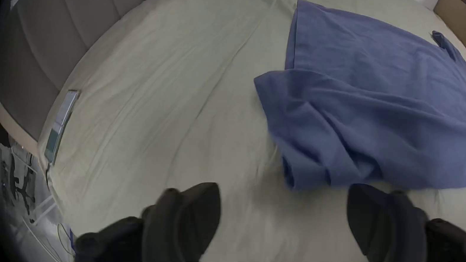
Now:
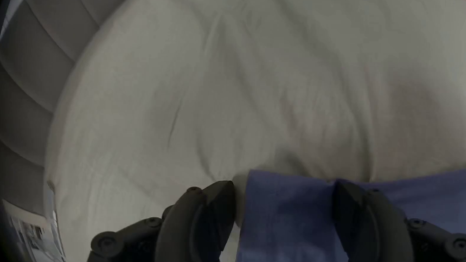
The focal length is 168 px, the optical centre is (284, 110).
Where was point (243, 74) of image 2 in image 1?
[297, 18]
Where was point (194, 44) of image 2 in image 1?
[268, 7]
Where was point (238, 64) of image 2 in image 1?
[293, 15]
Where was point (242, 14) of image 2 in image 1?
[289, 1]
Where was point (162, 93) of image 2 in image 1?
[255, 18]
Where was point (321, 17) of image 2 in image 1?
[325, 8]
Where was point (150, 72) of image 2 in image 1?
[242, 12]
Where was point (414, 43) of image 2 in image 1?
[369, 22]
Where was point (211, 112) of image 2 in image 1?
[285, 24]
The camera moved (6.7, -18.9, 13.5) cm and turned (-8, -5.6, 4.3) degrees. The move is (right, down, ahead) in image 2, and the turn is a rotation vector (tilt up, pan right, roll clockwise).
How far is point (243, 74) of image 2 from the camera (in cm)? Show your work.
In image 1: (297, 18)
Lens distortion: too large to triangulate
Estimated depth ≈ 12.5 cm
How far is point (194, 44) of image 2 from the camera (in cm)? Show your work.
In image 1: (268, 7)
Lens distortion: too large to triangulate
Estimated depth ≈ 14.5 cm
